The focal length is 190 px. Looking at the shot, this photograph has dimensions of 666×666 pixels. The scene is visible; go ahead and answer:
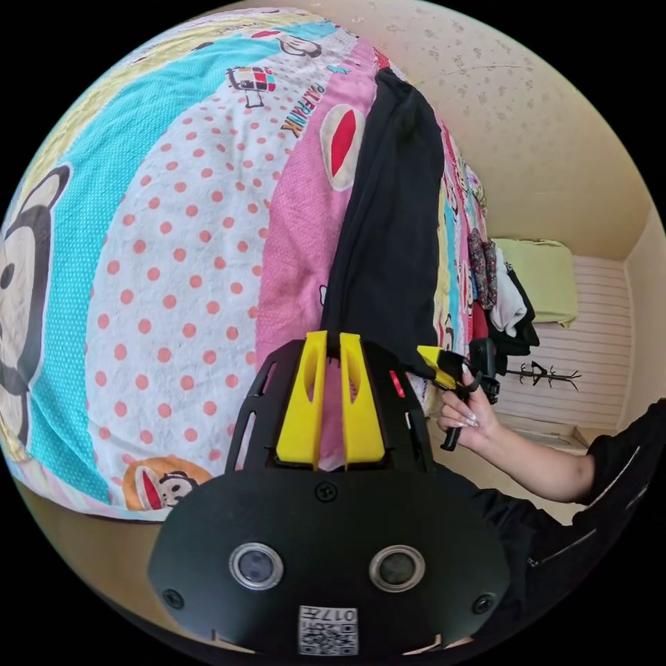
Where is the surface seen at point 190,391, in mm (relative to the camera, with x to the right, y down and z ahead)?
(-79, 28, 87)

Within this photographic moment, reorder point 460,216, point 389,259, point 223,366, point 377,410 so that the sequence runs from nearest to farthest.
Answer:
1. point 377,410
2. point 223,366
3. point 389,259
4. point 460,216

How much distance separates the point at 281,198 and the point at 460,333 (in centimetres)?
53.9

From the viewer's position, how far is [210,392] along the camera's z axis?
0.312 feet

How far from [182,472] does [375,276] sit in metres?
0.24

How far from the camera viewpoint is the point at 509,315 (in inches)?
22.27

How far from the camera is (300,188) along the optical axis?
5.25 inches

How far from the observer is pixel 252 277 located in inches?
4.63

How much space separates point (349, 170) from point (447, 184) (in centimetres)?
50.8

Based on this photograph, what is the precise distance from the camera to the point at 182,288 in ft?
0.28

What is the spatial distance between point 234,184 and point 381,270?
0.18 meters

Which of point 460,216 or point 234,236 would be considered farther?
point 460,216

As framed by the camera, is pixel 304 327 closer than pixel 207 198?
No

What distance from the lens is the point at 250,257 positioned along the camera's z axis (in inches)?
4.57

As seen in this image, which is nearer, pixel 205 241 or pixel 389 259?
pixel 205 241

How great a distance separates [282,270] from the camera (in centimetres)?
13.5

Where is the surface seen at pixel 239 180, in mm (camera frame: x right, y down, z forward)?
(-67, -112, 99)

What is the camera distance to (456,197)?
0.51 m

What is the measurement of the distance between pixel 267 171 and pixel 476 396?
365mm

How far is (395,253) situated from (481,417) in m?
0.28

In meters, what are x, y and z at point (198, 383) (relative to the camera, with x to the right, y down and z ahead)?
(-0.076, 0.024, 0.091)

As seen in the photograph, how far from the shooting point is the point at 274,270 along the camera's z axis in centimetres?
13.0

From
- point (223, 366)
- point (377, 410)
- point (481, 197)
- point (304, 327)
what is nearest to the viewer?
point (377, 410)
